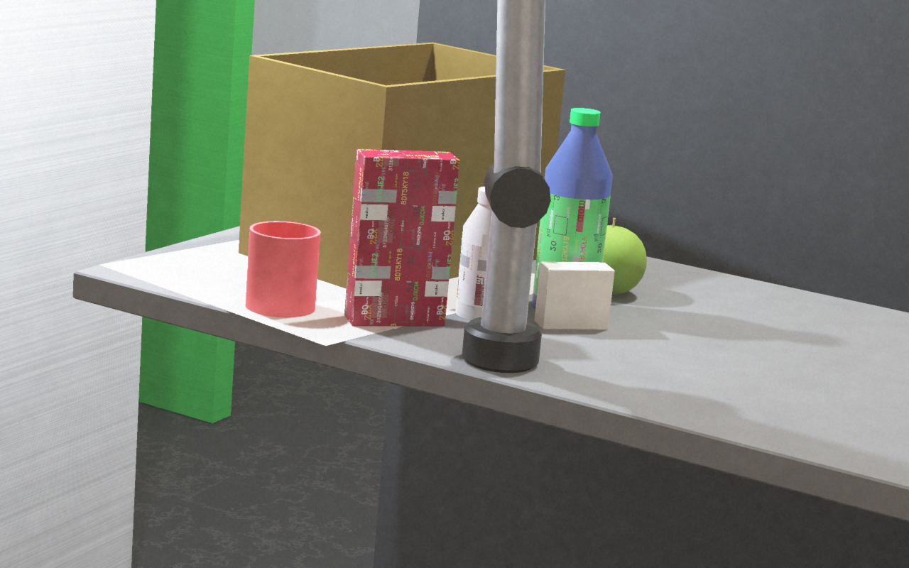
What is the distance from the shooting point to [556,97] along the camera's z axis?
2.039m

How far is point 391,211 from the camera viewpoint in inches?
68.66

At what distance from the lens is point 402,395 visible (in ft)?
8.306

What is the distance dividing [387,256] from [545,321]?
17.9 centimetres

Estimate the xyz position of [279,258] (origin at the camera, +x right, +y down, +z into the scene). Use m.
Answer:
(-0.171, -0.025, 1.758)

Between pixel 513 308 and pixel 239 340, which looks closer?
pixel 513 308

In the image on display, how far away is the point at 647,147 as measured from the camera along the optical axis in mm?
2277

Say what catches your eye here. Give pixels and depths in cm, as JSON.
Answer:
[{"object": "mug", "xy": [282, 269], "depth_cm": 176.1}]

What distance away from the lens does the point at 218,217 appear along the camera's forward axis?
3.334 metres

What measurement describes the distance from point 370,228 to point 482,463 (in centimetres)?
81.2

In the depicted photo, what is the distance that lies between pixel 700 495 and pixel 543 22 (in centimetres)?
91.9

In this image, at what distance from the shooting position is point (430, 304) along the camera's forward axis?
1782 millimetres

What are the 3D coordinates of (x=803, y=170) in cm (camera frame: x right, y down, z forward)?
(42.2, -13.8, 218.2)

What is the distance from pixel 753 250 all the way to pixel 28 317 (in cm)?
93.5

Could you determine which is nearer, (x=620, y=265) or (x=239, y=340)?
(x=239, y=340)

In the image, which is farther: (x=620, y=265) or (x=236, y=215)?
(x=236, y=215)

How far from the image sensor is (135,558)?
111.55 inches

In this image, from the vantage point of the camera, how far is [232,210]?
131.78 inches
